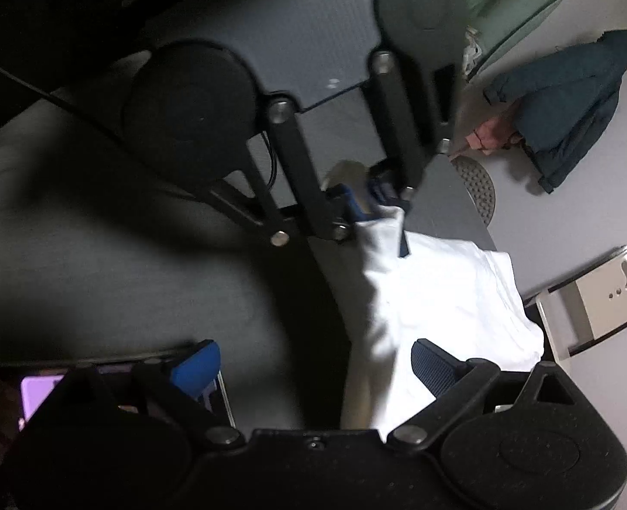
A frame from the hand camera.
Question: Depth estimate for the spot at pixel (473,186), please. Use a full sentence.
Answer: The spot at pixel (473,186) has a depth from the camera of 1537 mm.

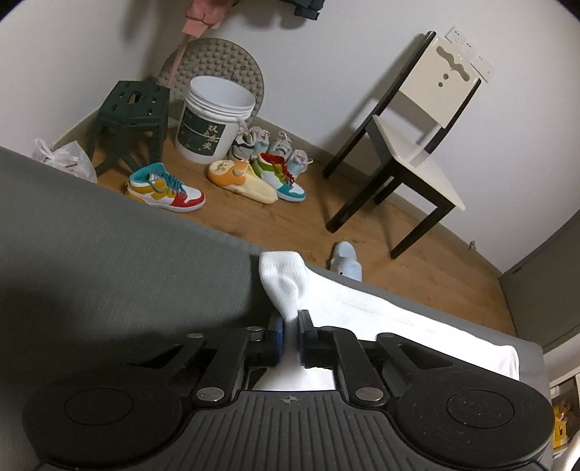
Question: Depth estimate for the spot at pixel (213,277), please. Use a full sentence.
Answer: The spot at pixel (213,277) has a depth from the camera of 148 mm.

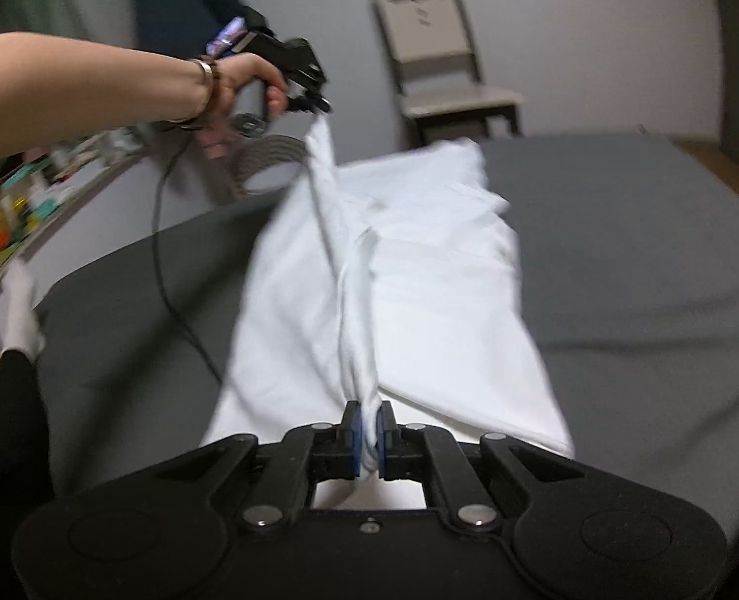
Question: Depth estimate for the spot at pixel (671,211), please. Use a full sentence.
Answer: The spot at pixel (671,211) has a depth from the camera of 310 mm.

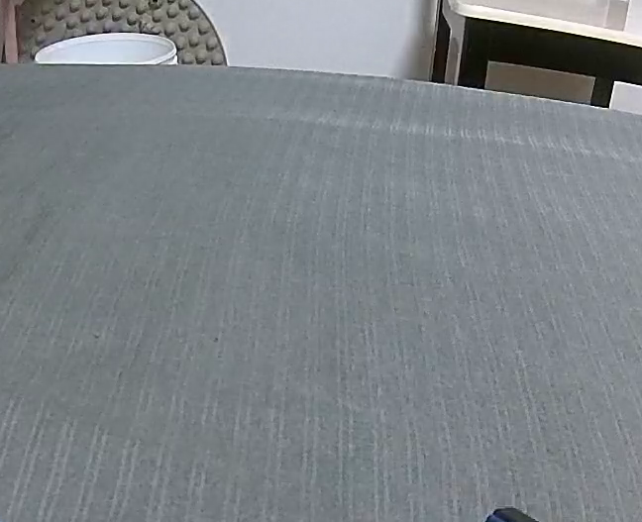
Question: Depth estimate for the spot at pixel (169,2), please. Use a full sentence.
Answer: The spot at pixel (169,2) has a depth from the camera of 1451 mm.

